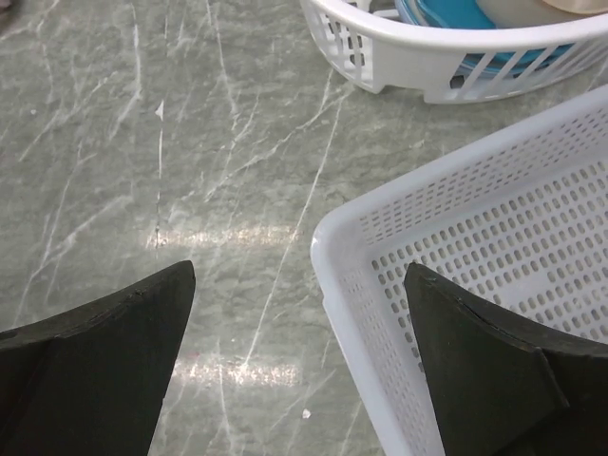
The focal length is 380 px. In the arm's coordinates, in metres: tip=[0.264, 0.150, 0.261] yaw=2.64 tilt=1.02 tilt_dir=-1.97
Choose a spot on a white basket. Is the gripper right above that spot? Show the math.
White basket: pixel (505, 216)
Where the gripper would land: (338, 275)
Offset right in the picture ≈ 0.161 m
Offset up in the picture ≈ 0.061 m
Picture right, in the arm's axes = (cos(yaw), sin(yaw)) = (cos(2.64), sin(2.64)) = (-0.877, 0.481)
Picture up, in the arm's axes = (-sin(yaw), cos(yaw)) = (-0.481, -0.877)
Move = offset right × picture right + offset up × picture up = 0.161 × (-0.877, 0.481) + 0.061 × (-0.481, -0.877) = (-0.171, 0.024) m
Goal = tip + move = (0.264, 0.150) + (-0.171, 0.024) = (0.093, 0.174) m
Length of the move = √((-0.171)² + 0.024²) = 0.173 m
Lined up (within 0.02 m)? 0.173 ≥ 0.02, so no
